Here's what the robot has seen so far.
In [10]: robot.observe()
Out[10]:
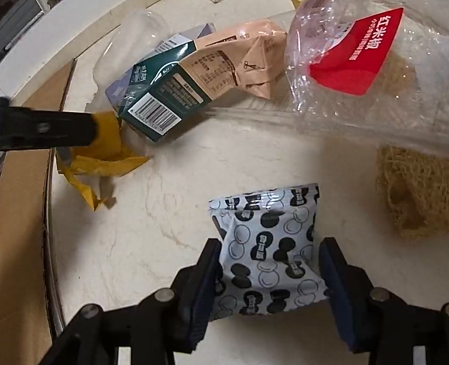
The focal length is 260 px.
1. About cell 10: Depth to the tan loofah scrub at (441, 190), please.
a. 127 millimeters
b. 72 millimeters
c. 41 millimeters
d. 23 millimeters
b.
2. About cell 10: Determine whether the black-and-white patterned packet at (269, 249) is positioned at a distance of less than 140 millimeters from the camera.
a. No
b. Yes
b.
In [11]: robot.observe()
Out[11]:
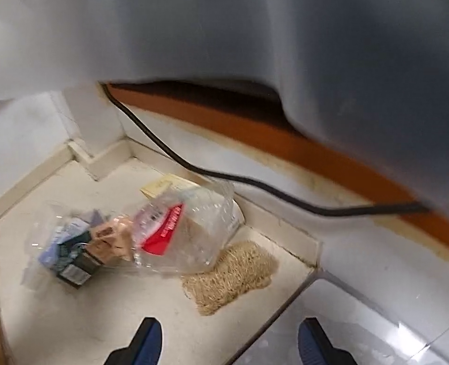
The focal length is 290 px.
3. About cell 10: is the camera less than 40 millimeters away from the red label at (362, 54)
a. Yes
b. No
b.
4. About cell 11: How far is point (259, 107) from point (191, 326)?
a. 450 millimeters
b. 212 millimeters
b.
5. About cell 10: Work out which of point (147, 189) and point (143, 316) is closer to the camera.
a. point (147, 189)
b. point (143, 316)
b.
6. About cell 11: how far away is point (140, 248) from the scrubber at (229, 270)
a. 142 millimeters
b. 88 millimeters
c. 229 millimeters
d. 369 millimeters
b.
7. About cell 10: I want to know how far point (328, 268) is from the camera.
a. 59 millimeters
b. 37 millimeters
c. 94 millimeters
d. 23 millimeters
c.
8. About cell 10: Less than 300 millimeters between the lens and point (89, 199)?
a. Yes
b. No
a.
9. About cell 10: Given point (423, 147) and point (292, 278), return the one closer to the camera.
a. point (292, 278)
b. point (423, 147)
b.
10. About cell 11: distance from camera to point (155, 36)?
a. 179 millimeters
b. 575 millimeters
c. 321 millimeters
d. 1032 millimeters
a.
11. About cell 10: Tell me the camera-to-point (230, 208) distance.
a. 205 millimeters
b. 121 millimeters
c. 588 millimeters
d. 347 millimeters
b.
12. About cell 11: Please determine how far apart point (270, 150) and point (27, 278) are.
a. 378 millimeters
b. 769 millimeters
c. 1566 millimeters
a.
